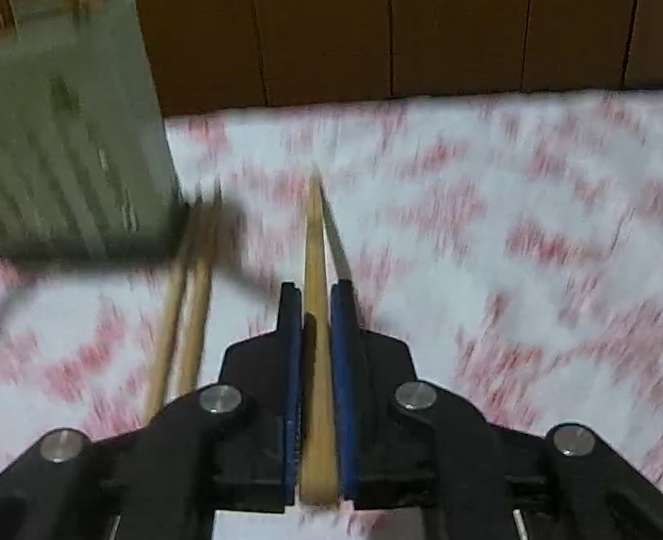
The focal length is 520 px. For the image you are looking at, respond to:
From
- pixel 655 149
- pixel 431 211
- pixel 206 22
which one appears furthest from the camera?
pixel 206 22

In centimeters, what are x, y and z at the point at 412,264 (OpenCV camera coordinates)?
(4.3, -0.2, 27.2)

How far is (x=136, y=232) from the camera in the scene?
0.270 m

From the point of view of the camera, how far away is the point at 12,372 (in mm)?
229

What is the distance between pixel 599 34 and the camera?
1319 millimetres

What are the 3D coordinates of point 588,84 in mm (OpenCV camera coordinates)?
(851, -571, 1449)

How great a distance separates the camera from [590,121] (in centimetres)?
35.7

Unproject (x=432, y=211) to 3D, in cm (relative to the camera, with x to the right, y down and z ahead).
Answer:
(6.0, -3.4, 30.1)

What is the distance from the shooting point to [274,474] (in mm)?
70

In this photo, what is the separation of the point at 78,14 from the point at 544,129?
32.4cm

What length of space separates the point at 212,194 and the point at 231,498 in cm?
27.1

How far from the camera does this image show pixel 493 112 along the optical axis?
37.3 cm

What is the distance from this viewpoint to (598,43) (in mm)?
1342

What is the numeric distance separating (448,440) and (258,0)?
1401 millimetres

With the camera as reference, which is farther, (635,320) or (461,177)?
(461,177)

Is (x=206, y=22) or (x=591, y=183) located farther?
(x=206, y=22)

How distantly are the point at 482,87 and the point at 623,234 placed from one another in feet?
4.376

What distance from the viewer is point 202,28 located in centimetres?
128.8

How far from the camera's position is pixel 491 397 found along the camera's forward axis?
8.36 inches

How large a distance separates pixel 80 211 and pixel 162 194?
48 mm

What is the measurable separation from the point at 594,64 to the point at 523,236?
1.475 meters

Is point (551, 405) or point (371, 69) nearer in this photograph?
point (551, 405)

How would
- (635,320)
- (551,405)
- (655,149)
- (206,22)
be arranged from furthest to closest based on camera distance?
(206,22), (655,149), (635,320), (551,405)
